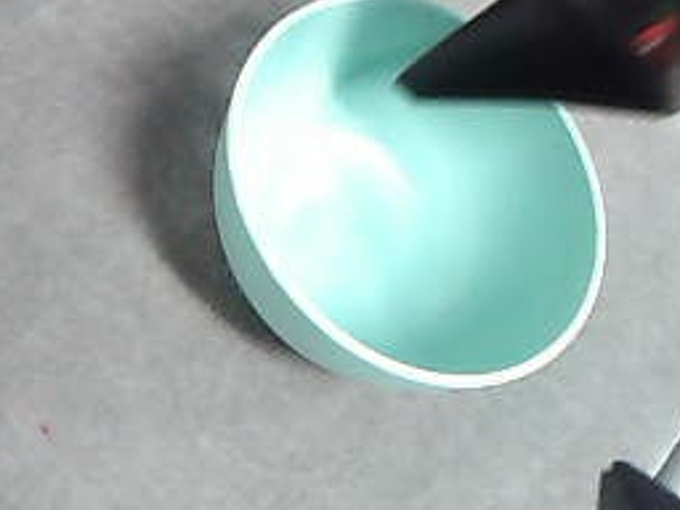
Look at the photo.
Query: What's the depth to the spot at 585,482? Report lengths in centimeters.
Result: It's about 39.3 centimeters away.
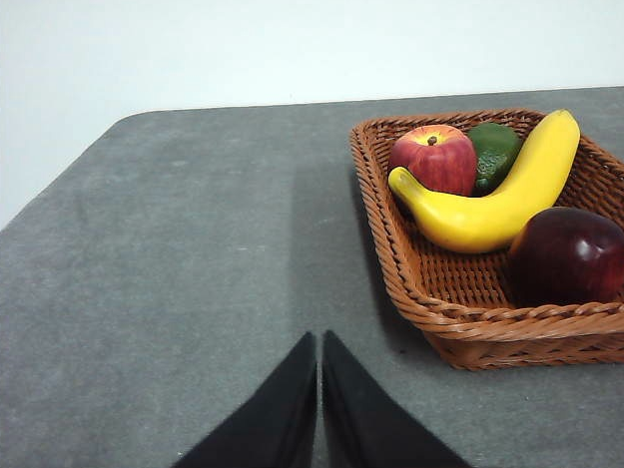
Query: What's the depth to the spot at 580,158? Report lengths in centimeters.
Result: It's about 36.5 centimeters away.
